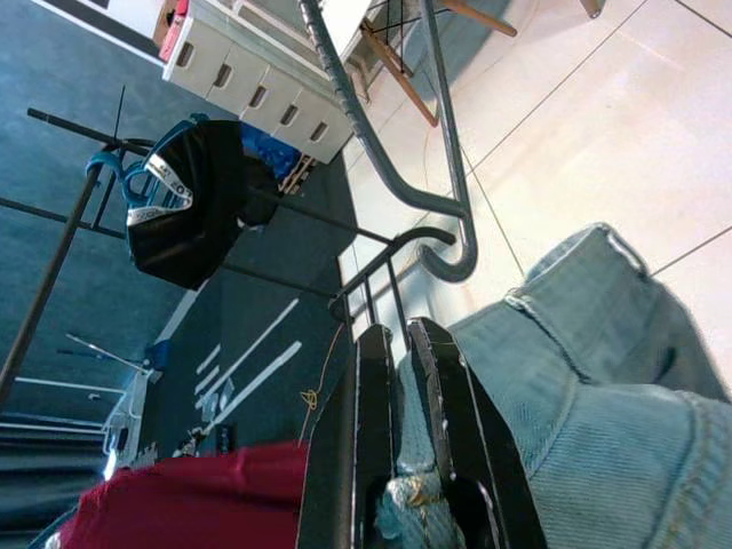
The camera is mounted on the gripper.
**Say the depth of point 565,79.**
around 1116 mm

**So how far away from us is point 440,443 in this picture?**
around 70 mm

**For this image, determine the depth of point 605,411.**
around 130 mm

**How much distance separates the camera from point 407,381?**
around 87 mm

